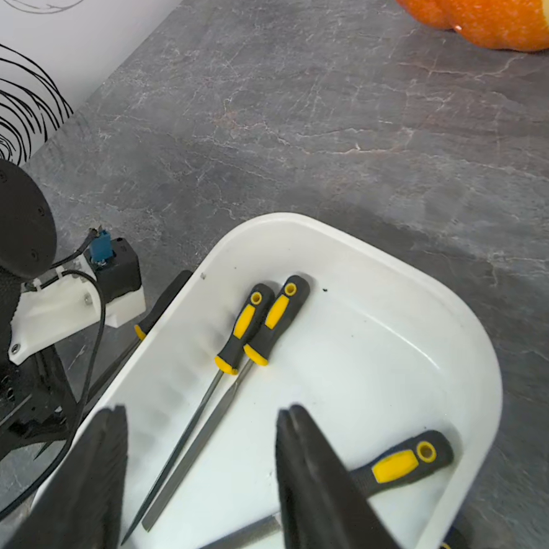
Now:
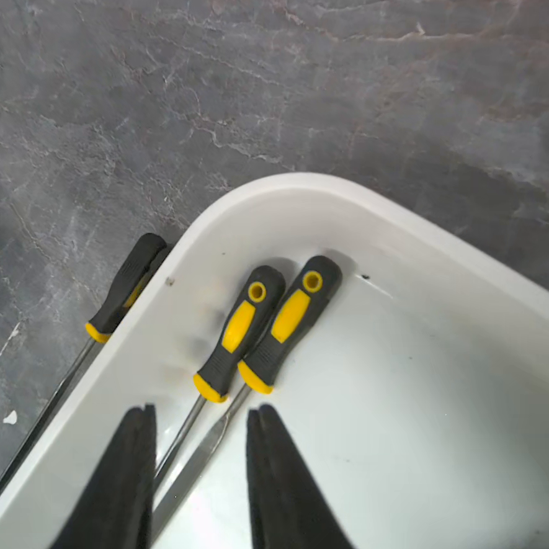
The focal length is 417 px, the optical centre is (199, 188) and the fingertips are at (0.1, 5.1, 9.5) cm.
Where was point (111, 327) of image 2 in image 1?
[155, 320]
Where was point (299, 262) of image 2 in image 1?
[284, 283]
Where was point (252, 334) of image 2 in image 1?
[253, 325]
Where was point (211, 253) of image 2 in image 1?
[228, 265]
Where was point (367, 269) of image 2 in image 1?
[326, 284]
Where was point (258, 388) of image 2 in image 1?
[259, 362]
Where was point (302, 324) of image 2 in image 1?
[284, 316]
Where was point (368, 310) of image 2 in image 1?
[326, 310]
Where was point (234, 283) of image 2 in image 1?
[241, 293]
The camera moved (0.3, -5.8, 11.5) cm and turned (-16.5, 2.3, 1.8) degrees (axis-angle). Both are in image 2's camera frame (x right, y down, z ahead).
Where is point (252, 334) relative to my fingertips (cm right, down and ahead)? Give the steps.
Same point in image 1: (253, 325)
Lens distortion: small
Without the rotation = (253, 325) rotated by (16.5, -2.3, -1.8) degrees = (236, 199)
Shift in y = 199 - 334 = -135 px
Pixels from centre = 199 - 188 = 11 px
Depth = (focal length · move down - pixels from centre · move ahead) / shift = (417 · (-5.8) - 11 · 11.5) / (-135) = (-2418.6 - 126.5) / (-135) = -2545.1 / (-135) = 18.9 cm
Right of the camera ≈ 2.4 cm
Down from the camera ≈ 6.2 cm
Offset = (right, down, depth) - fingertips = (2.4, 6.2, 18.9) - (0.1, 5.1, 9.5) = (2.3, 1.1, 9.4) cm
If I closed now, would that point be between the fingertips? no
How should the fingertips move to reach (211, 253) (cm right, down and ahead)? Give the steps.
Same point in image 1: (228, 265)
Lens distortion: small
Without the rotation = (228, 265) rotated by (16.5, -2.3, -1.8) degrees = (211, 143)
Shift in y = 143 - 253 = -110 px
Pixels from centre = 143 - 188 = -45 px
Depth = (focal length · move down - pixels from centre · move ahead) / shift = (417 · (-5.8) - (-45) · 11.5) / (-110) = (-2418.6 - (-517.5)) / (-110) = -1901.1 / (-110) = 17.3 cm
Right of the camera ≈ 0.5 cm
Down from the camera ≈ 2.5 cm
Offset = (right, down, depth) - fingertips = (0.5, 2.5, 17.3) - (0.1, 5.1, 9.5) = (0.4, -2.6, 7.8) cm
If I closed now, would that point be between the fingertips? no
